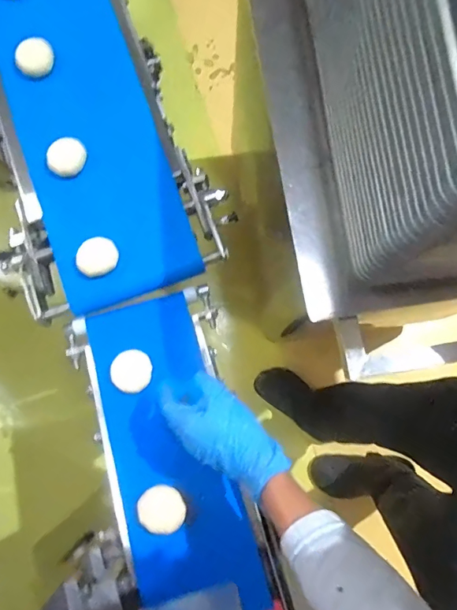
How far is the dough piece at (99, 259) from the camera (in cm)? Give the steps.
Opposite edges: (75, 257), (119, 257)
Real size ≈ 6.2 cm
Size in pixels = 119 − 75 = 44 px
Focal length ≈ 440 px
Depth = focal length × real size ÷ size in pixels = 440 × 6.2 ÷ 44 = 62.0 cm
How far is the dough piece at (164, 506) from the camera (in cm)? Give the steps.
Opposite edges: (136, 509), (186, 509)
Real size ≈ 6.3 cm
Size in pixels = 186 − 136 = 50 px
Depth = focal length × real size ÷ size in pixels = 440 × 6.3 ÷ 50 = 55.4 cm
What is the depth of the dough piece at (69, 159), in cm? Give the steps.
Opposite edges: (46, 156), (87, 156)
Real size ≈ 6.1 cm
Size in pixels = 87 − 46 = 41 px
Depth = focal length × real size ÷ size in pixels = 440 × 6.1 ÷ 41 = 65.5 cm
